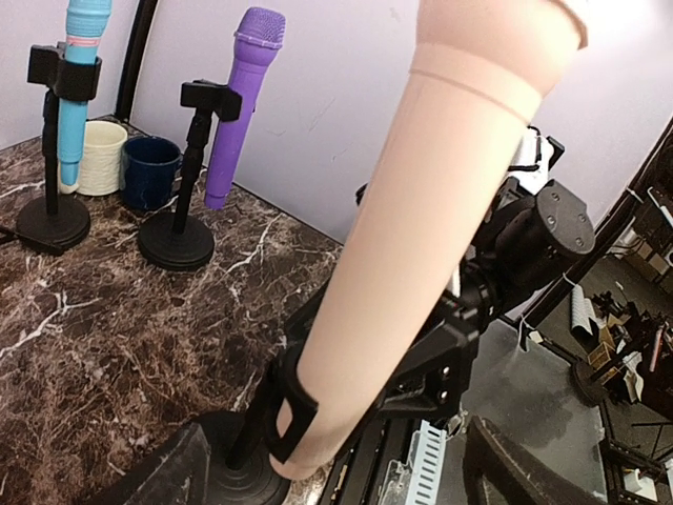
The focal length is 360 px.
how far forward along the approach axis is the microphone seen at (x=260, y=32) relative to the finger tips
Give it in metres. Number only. 0.282
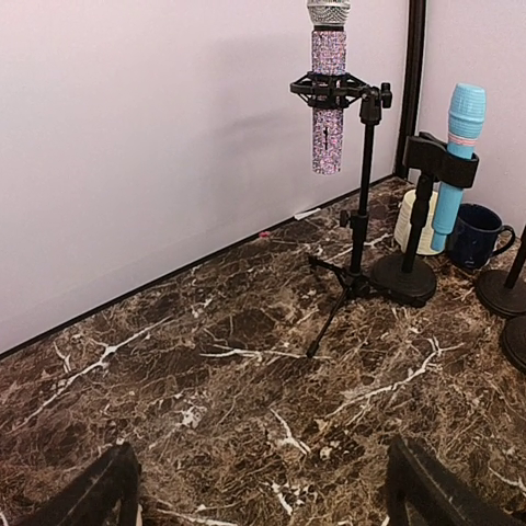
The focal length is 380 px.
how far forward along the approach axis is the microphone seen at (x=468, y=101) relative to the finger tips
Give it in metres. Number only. 0.332
